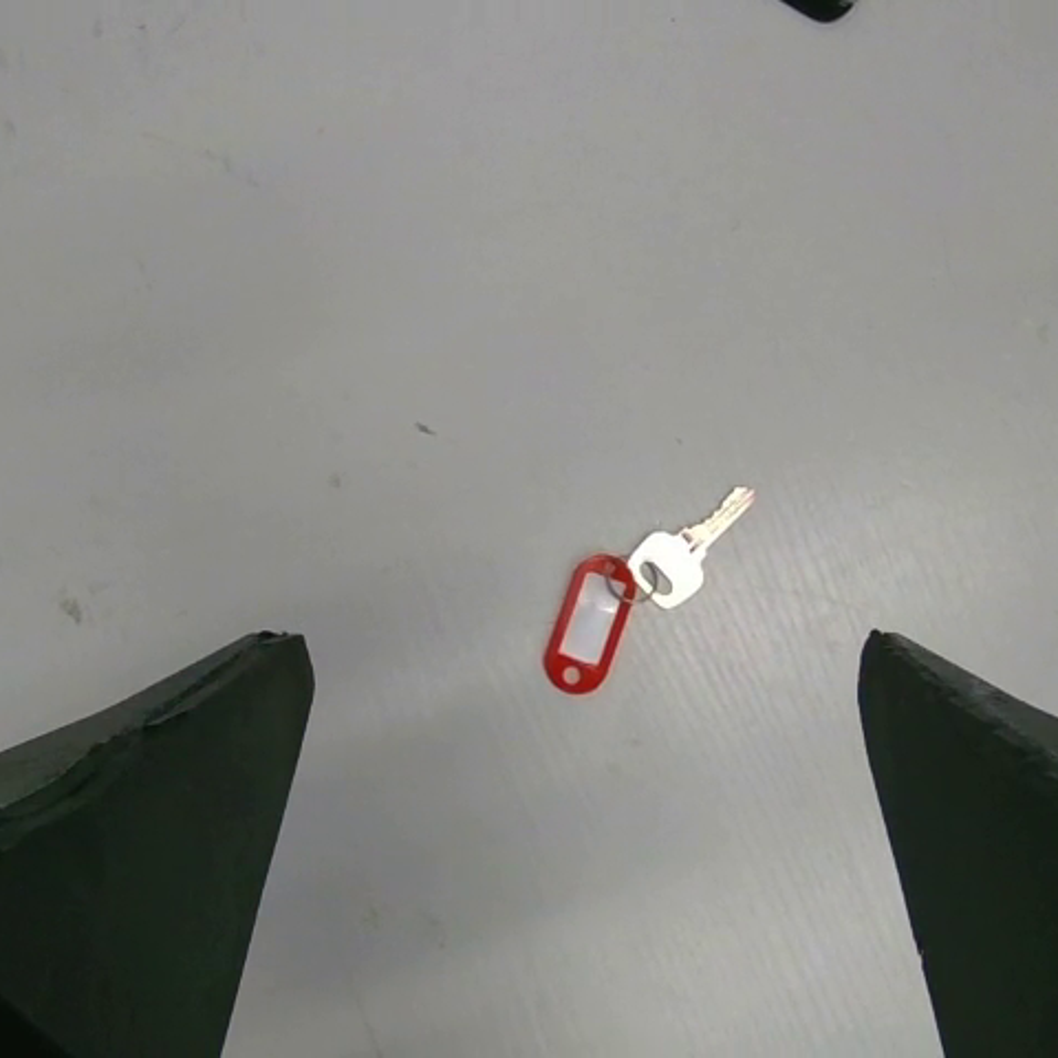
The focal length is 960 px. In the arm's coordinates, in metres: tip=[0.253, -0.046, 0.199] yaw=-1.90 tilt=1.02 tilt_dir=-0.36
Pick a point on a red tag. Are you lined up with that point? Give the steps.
Red tag: at (589, 622)
Going straight down, the gripper lands at: (555, 665)
Gap right in the image ≈ 0.011 m
Gap up in the image ≈ 0.014 m
Image right, in the arm's axes = (cos(yaw), sin(yaw)) = (cos(-1.90), sin(-1.90)) = (-0.323, -0.946)
Image up, in the arm's axes = (-sin(yaw), cos(yaw)) = (0.946, -0.323)
Move = gap right × image right + gap up × image up = 0.011 × (-0.323, -0.946) + 0.014 × (0.946, -0.323) = (0.010, -0.015) m
Goal = tip + move = (0.253, -0.046) + (0.010, -0.015) = (0.263, -0.061) m
Length of the move = √(0.010² + (-0.015)²) = 0.018 m
Lined up (within 0.02 m)? 0.018 < 0.02, so yes
